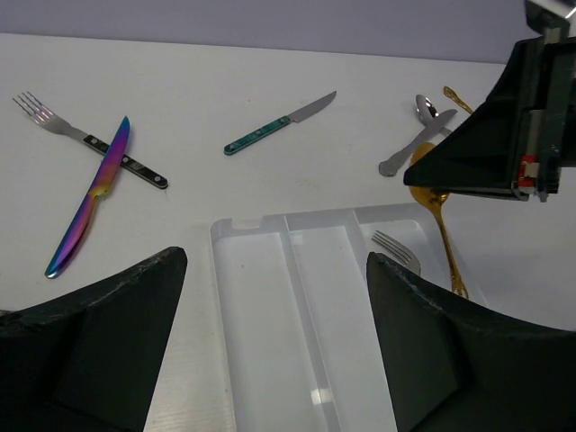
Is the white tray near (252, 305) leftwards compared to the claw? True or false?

True

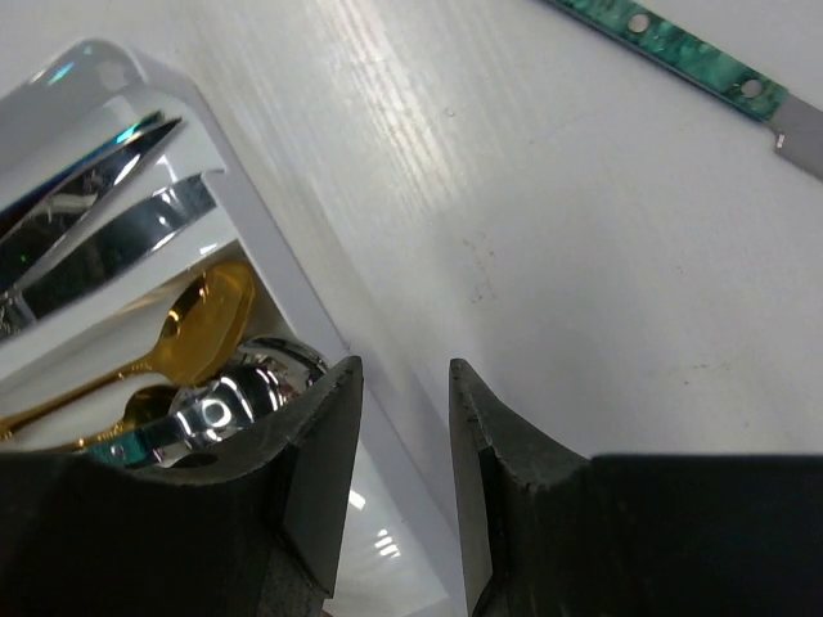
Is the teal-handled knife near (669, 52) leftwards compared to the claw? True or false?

False

